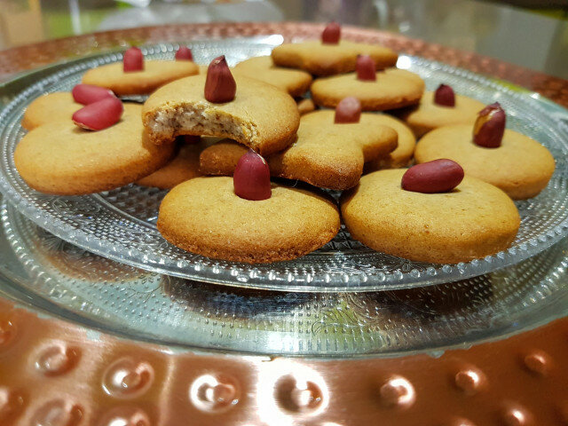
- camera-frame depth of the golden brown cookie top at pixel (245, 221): 17 cm
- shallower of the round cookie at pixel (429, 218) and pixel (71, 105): the round cookie at pixel (429, 218)
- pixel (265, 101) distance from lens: 20 cm
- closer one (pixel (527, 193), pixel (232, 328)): pixel (232, 328)
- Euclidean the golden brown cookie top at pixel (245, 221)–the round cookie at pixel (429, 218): 5 cm
